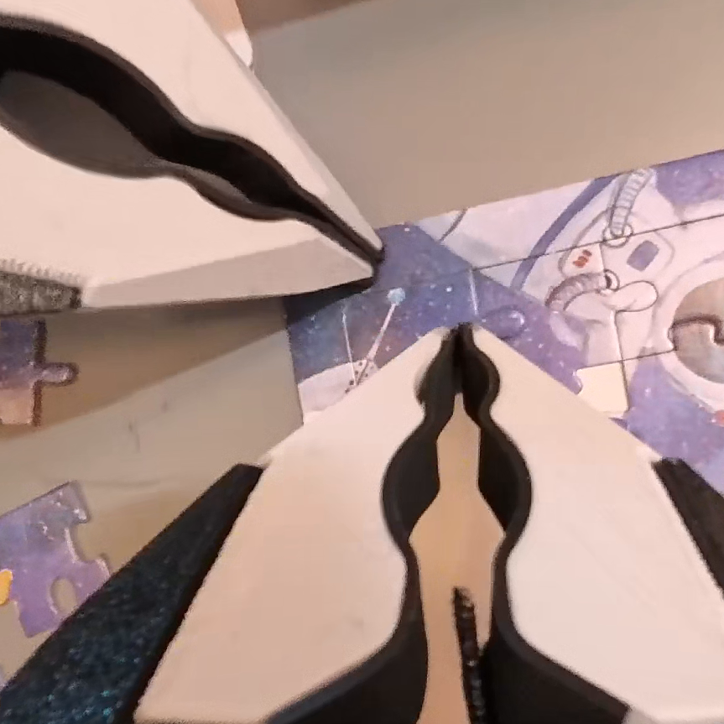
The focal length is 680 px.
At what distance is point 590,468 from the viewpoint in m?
0.090

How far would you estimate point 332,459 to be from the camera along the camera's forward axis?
0.097 m

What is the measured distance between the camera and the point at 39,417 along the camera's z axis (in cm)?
19.0

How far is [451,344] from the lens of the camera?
0.424 feet

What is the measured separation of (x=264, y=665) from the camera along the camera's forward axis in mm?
69

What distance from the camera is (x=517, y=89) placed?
0.529ft

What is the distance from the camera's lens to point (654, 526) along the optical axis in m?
0.079

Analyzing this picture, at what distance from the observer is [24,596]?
0.608ft
